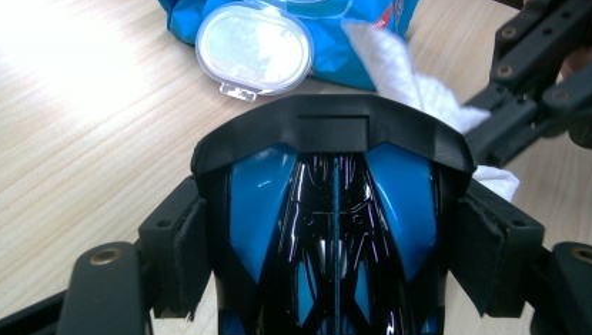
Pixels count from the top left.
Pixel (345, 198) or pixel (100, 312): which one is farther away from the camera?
Pixel (345, 198).
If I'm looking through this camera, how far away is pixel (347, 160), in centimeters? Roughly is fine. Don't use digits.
Seven centimetres.
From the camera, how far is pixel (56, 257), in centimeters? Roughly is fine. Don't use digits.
Sixteen centimetres.
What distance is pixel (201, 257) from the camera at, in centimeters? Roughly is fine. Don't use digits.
Eight centimetres.
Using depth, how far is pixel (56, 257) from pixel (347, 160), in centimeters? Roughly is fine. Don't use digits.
Seventeen centimetres.
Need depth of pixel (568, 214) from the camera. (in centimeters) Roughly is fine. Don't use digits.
Twenty-one centimetres.
